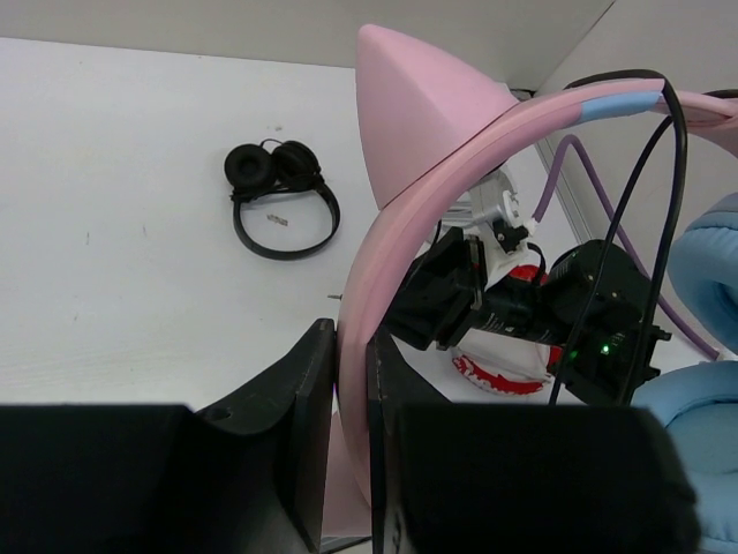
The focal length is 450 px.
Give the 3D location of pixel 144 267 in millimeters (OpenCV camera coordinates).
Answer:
(-278, -17, 558)

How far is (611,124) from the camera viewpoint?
0.857m

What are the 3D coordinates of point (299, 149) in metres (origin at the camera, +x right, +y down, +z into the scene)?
(-0.097, -0.183, 0.630)

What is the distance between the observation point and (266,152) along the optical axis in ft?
2.039

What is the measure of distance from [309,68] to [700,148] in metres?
0.655

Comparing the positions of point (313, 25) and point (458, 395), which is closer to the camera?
point (458, 395)

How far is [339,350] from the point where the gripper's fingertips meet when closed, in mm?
23

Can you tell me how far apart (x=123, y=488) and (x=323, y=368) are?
0.080 meters

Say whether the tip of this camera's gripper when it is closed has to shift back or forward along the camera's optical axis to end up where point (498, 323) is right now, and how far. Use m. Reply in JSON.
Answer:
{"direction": "forward", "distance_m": 0.250}

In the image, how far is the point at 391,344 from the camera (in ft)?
0.402

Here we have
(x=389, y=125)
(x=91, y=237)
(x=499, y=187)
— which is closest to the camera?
(x=389, y=125)

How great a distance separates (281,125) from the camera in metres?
0.718

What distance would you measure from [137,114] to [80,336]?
1.071 ft

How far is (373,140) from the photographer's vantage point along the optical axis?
0.412 feet

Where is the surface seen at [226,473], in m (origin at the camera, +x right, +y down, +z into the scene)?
(-0.016, 0.021, 0.050)

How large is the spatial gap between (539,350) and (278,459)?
712 mm

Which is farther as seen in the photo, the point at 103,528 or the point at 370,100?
the point at 370,100

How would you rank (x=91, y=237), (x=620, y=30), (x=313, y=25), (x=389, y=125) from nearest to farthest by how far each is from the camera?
(x=389, y=125), (x=91, y=237), (x=313, y=25), (x=620, y=30)

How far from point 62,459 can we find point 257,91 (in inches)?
30.71

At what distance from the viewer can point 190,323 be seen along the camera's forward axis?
550 millimetres

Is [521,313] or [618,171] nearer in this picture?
[521,313]

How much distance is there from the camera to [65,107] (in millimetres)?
604

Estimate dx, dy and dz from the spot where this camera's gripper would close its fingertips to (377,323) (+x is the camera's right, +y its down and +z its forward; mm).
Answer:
(8, -5, -24)

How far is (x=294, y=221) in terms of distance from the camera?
25.87 inches

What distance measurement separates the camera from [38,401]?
1.533 feet

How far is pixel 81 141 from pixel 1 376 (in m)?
0.313

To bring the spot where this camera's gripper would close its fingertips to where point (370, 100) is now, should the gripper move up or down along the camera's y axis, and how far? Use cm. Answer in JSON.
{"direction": "up", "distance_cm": 6.6}
